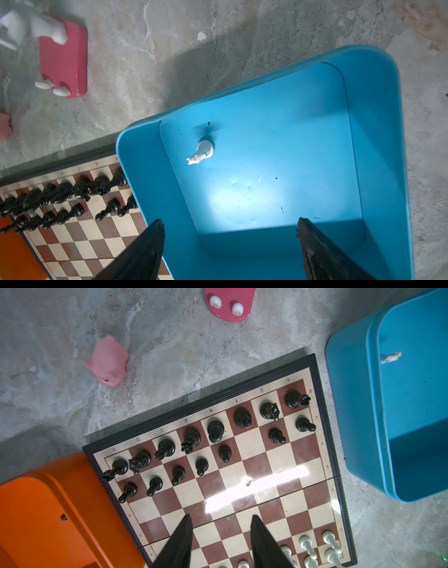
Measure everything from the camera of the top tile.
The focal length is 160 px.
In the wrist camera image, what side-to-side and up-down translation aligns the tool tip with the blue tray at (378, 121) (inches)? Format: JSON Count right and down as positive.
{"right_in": 3.7, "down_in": -2.0}
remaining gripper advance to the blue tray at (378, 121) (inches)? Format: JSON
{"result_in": 1.2}
